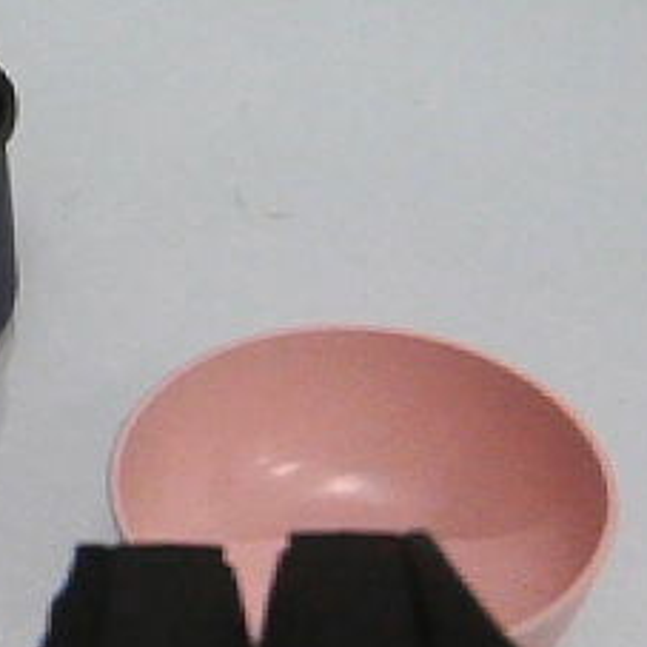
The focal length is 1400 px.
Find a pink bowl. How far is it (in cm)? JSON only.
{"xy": [323, 428], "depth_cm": 43.8}
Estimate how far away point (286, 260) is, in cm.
56.9
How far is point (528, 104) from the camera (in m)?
0.696
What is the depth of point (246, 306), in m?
0.541
